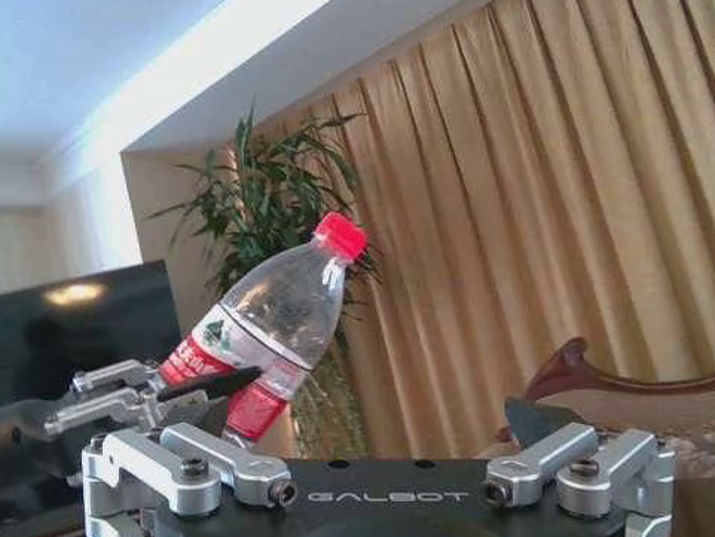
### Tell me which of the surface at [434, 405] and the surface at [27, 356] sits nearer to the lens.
The surface at [27, 356].

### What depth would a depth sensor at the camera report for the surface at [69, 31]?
2.22 m.

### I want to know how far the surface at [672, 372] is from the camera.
2.24 m.

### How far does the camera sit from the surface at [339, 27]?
2.33 m.

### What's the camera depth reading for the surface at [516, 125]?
2.55 m.

